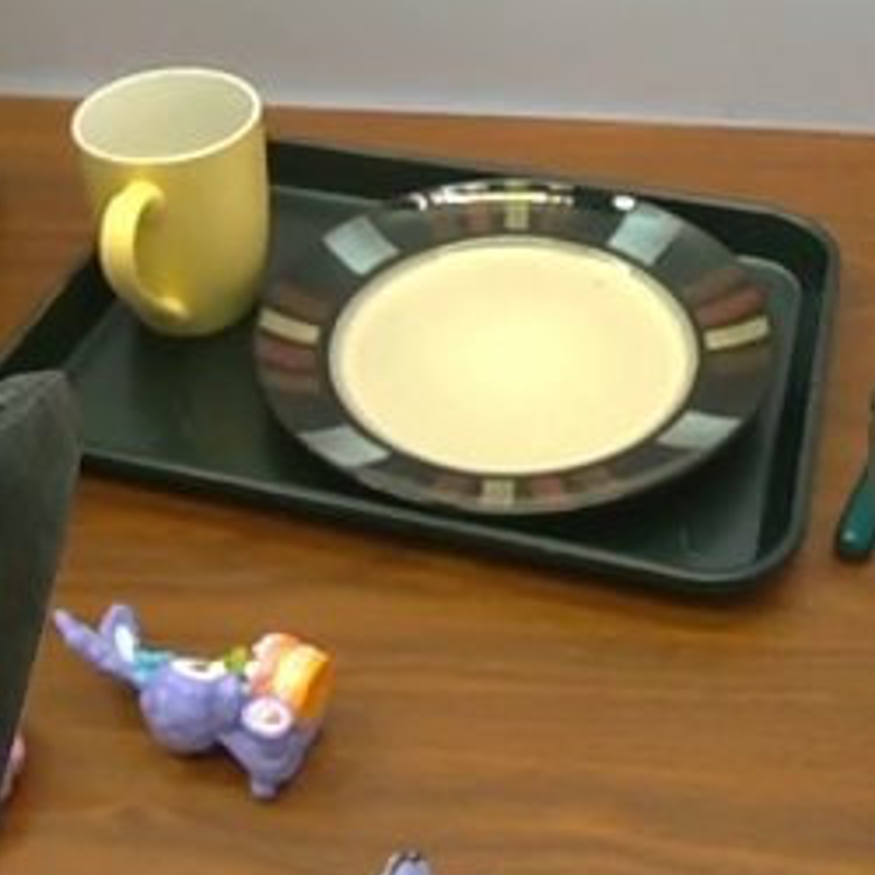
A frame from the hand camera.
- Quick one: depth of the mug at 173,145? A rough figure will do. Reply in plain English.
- It's roughly 62 centimetres from the lens.
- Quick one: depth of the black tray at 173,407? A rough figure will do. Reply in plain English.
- It's roughly 59 centimetres from the lens.
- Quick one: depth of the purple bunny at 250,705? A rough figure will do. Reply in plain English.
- It's roughly 43 centimetres from the lens.
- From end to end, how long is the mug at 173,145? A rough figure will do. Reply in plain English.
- Around 12 centimetres long.
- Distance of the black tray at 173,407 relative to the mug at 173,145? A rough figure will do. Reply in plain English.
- About 12 centimetres apart.
